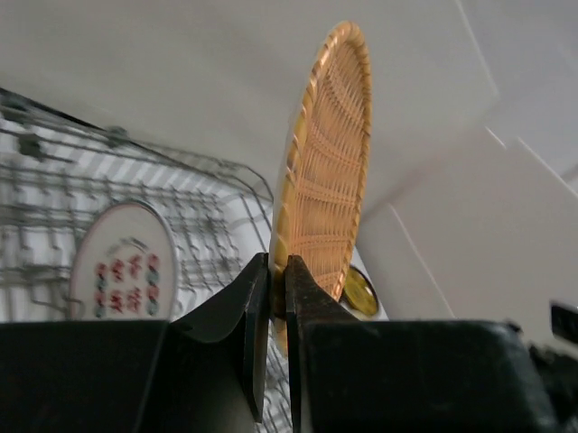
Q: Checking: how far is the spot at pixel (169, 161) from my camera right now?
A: approximately 661 mm
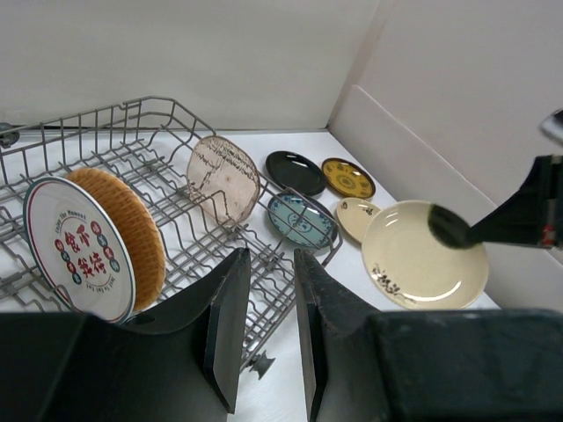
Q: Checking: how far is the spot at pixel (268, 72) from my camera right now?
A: approximately 801 mm
